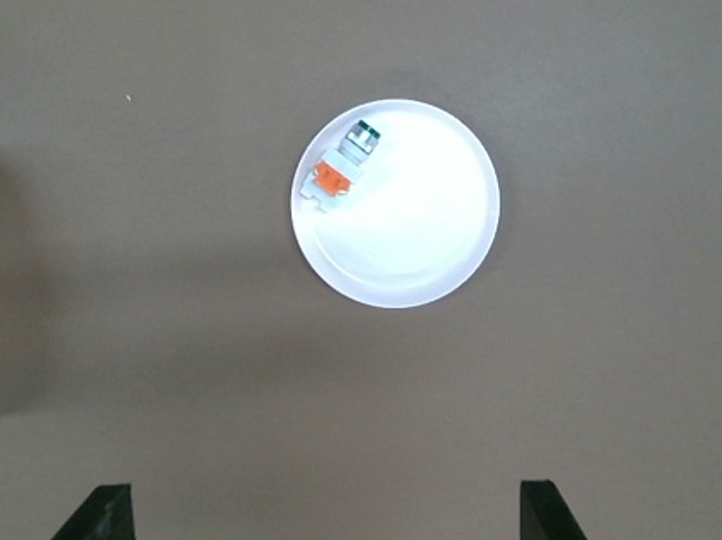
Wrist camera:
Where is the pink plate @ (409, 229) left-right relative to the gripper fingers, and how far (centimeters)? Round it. Right: 5 cm
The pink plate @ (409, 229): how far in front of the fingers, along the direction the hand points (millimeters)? Approximately 443 mm
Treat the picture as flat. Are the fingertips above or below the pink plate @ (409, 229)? Below
